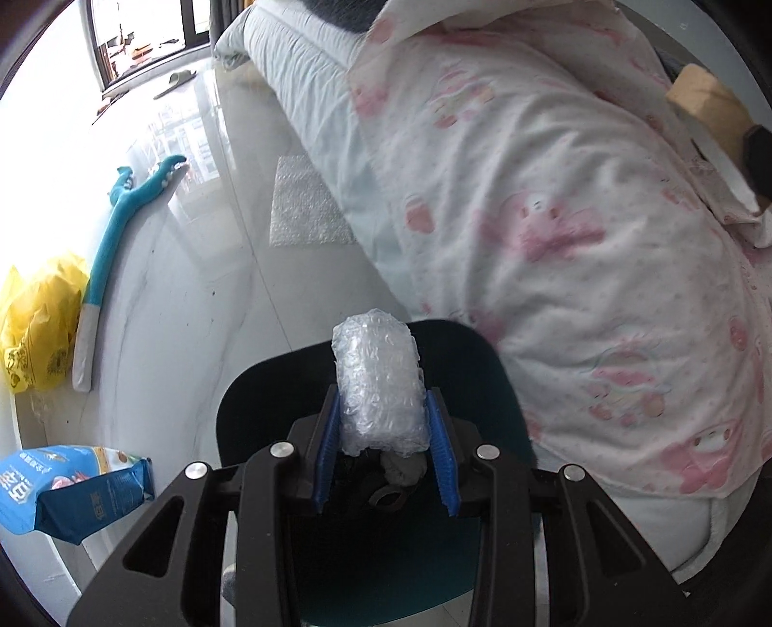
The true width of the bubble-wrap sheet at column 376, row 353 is 0.033m.
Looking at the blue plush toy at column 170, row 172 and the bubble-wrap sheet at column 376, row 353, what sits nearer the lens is the bubble-wrap sheet.
